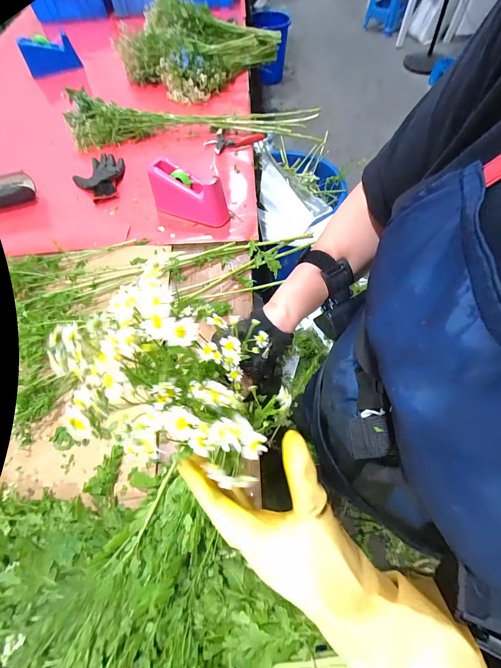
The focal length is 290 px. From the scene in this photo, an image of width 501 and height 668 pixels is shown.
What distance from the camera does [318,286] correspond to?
335mm

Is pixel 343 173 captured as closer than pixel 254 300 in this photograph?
No

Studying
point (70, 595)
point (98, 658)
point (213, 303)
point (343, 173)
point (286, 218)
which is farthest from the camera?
point (343, 173)

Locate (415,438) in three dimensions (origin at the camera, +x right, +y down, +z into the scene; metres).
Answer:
(0.105, 0.066, 0.181)

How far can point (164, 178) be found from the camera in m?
0.682

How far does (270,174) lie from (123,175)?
501 mm

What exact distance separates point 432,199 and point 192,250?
587 millimetres

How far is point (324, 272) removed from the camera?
33.4 cm

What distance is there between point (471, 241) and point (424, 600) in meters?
0.244

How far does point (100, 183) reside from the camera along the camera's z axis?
0.779 metres

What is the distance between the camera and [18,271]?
627mm

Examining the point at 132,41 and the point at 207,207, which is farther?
the point at 132,41

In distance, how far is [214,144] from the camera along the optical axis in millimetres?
898

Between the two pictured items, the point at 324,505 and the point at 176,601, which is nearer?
the point at 324,505

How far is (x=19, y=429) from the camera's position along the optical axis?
1.601ft

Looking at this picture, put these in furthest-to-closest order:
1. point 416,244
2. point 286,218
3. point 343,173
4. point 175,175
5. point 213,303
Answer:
point 343,173 > point 286,218 > point 175,175 > point 213,303 > point 416,244

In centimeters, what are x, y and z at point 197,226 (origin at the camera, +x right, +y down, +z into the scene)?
(-13.6, -27.5, 73.0)

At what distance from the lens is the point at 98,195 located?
78.4 centimetres

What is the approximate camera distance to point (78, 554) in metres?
0.349

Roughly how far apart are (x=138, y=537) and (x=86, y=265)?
588mm

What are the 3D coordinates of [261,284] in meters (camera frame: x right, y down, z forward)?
(0.024, -0.112, 0.647)

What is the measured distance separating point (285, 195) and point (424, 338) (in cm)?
101.9

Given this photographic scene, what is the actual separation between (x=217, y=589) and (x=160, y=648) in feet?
0.244
